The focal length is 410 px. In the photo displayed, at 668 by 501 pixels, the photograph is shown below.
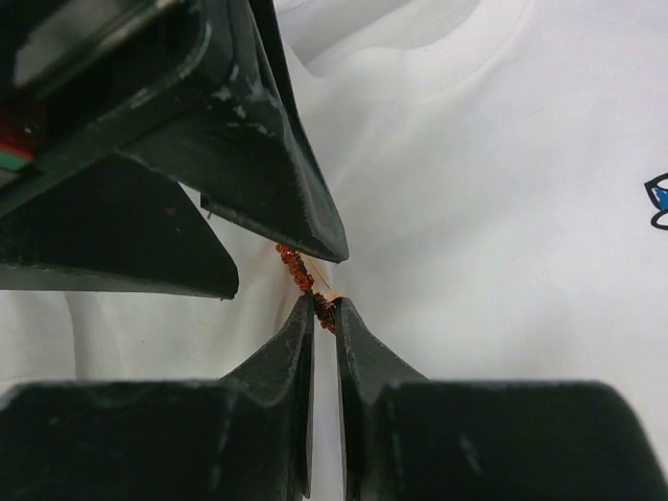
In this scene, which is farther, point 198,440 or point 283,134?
point 283,134

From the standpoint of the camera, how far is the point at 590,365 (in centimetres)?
16.7

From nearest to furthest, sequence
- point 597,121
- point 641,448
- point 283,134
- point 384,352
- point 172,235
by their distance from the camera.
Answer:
point 641,448 → point 283,134 → point 384,352 → point 172,235 → point 597,121

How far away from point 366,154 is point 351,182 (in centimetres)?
1.6

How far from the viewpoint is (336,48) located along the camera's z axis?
0.209 meters

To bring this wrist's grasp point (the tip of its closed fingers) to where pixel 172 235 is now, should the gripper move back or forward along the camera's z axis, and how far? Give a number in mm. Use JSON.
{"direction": "back", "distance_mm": 32}

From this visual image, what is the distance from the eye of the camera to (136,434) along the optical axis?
32mm

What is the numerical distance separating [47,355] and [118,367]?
2.6 centimetres

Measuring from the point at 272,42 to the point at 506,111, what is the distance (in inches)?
5.73

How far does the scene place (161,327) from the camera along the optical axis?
0.176 meters

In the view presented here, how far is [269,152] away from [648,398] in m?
0.185

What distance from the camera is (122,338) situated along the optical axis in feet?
0.570

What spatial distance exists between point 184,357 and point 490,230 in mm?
146

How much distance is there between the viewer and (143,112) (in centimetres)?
4.9

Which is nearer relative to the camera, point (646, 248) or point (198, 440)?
point (198, 440)

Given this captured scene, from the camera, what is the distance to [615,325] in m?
0.171

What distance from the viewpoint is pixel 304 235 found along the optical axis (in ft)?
0.318

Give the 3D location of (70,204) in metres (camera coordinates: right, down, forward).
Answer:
(-0.059, -0.011, 0.091)

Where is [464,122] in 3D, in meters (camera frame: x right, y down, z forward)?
(0.066, -0.064, 0.201)

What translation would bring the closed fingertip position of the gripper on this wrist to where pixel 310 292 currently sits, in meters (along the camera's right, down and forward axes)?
(-0.006, -0.006, 0.001)

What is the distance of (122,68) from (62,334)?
0.495 feet

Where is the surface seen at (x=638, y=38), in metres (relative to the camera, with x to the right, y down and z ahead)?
(0.160, -0.111, 0.211)

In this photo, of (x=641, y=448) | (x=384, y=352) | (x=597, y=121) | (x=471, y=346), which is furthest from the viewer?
(x=597, y=121)

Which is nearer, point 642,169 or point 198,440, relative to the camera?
point 198,440

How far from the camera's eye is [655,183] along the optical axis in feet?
0.613

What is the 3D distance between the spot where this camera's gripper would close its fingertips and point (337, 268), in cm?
3.3

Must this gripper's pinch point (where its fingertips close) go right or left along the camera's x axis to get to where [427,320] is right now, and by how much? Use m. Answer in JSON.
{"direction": "right", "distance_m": 0.043}
